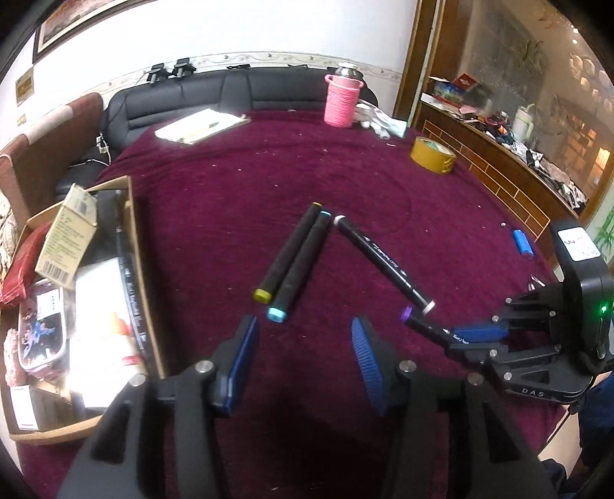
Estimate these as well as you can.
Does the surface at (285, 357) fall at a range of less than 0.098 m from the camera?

no

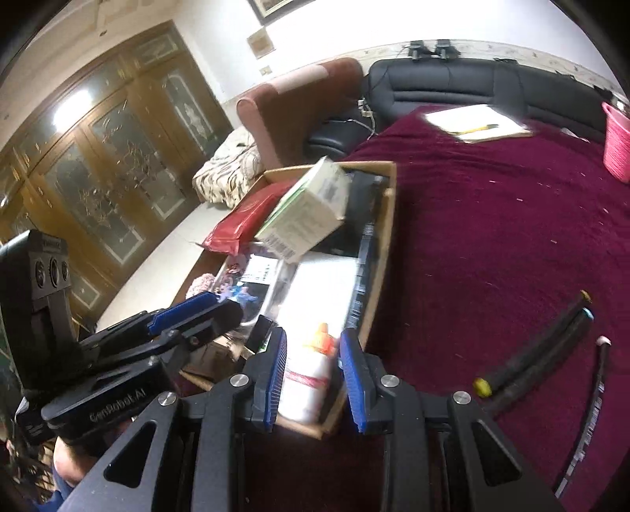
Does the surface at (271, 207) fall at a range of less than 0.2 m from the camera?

no

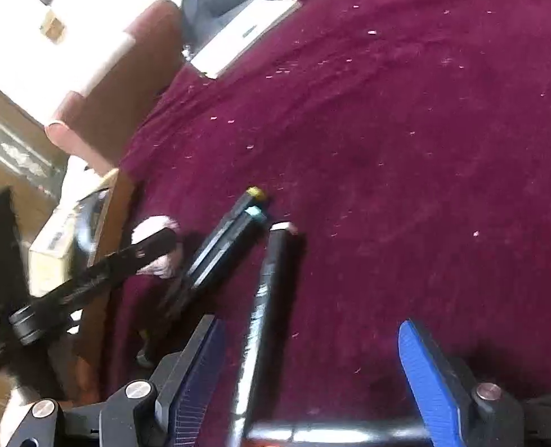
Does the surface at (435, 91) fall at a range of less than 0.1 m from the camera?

no

